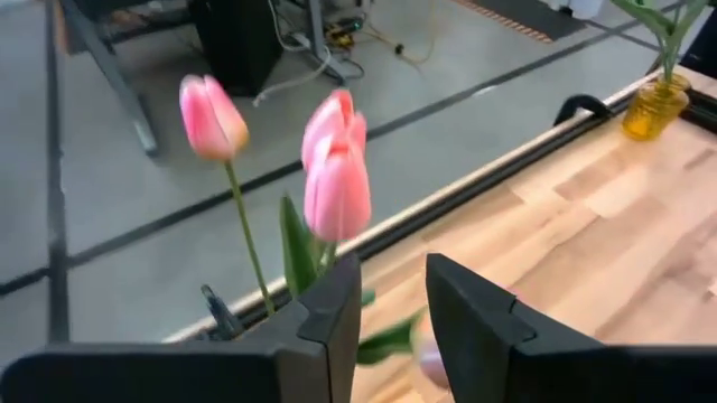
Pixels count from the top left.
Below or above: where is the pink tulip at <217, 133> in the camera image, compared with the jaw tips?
above

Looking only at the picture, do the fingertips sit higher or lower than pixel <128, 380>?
higher

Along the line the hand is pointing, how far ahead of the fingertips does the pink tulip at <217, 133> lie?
4.2 in

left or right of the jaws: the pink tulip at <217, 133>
left

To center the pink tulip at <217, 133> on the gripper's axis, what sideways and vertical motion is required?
left by 3.6 in, then up by 0.9 in

